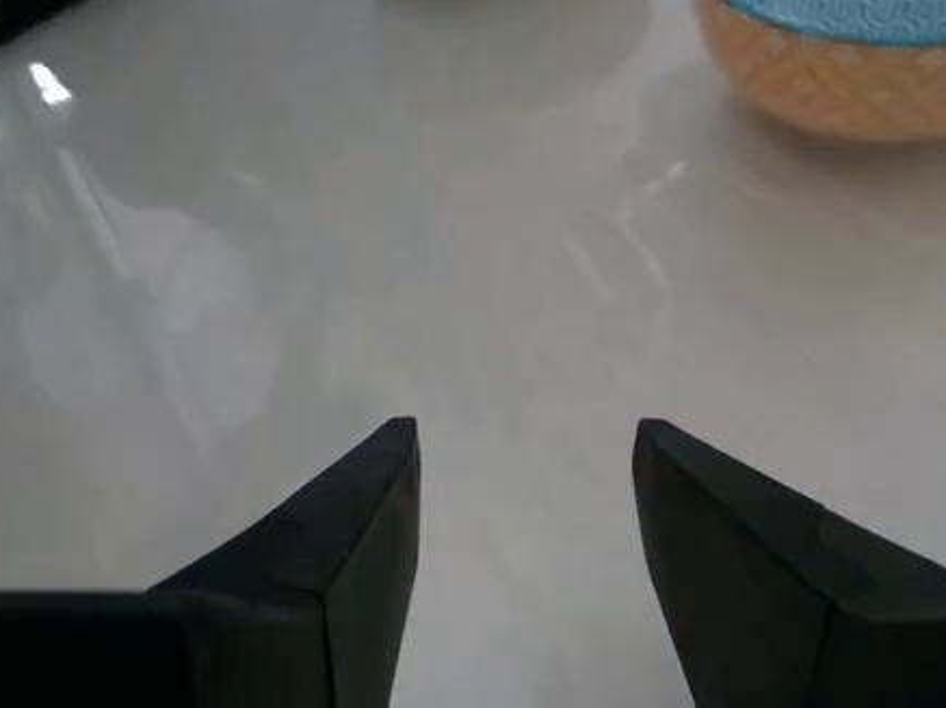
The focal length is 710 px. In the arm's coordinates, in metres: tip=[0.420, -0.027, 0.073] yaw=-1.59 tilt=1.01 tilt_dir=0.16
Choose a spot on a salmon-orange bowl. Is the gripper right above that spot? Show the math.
Salmon-orange bowl: at (858, 59)
Spot straight below the gripper: (589, 584)
Offset right in the picture ≈ 0.086 m
Offset up in the picture ≈ 0.111 m
Picture right, in the arm's axes = (cos(yaw), sin(yaw)) = (cos(-1.59), sin(-1.59)) = (-0.019, -1.000)
Picture up, in the arm's axes = (-sin(yaw), cos(yaw)) = (1.000, -0.019)
Move = offset right × picture right + offset up × picture up = 0.086 × (-0.019, -1.000) + 0.111 × (1.000, -0.019) = (0.109, -0.088) m
New position = tip + move = (0.420, -0.027) + (0.109, -0.088) = (0.529, -0.115) m
Distance to move = √(0.109² + (-0.088)²) = 0.140 m
Lined up (within 0.02 m)? 0.140 ≥ 0.02, so no
